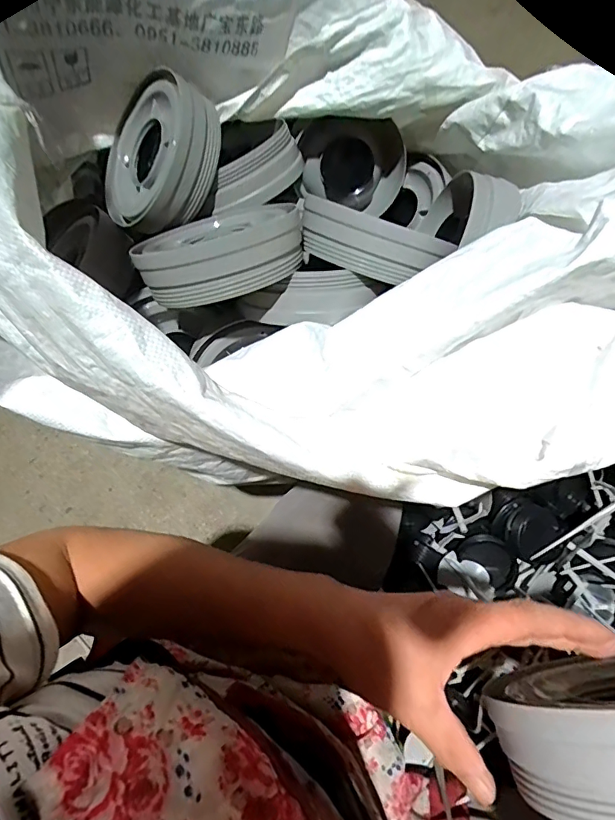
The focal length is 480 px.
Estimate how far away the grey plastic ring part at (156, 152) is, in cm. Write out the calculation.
Edges: (189, 82), (139, 235)
Actual size ≈ 16.8 cm
Apparent size = √((189 − 139)² + (235 − 82)²) = 161 px
Distance from the camera = focal length × actual size ÷ apparent size = 480 × 16.8 ÷ 161 = 50.1 cm
